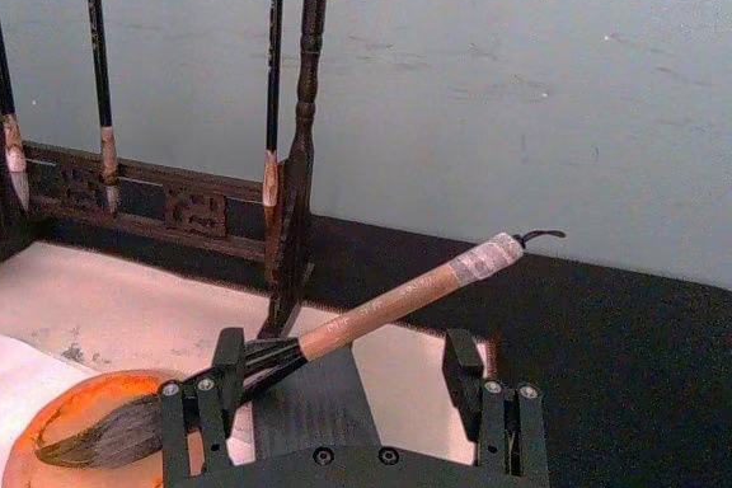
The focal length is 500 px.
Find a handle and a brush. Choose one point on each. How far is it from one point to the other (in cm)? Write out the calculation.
Handle: at (496, 254), depth ≈ 23.2 cm
Brush: at (126, 436), depth ≈ 24.4 cm
Difference across the image ≈ 19.9 cm
Depth difference = 24.4 − 23.2 = 1.2 cm
Total distance = √(difference across the image² + depth difference²) = √(19.9² + 1.2²) = 19.9 cm
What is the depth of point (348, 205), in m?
0.529
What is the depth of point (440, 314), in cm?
39.5
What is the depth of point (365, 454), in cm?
10.5
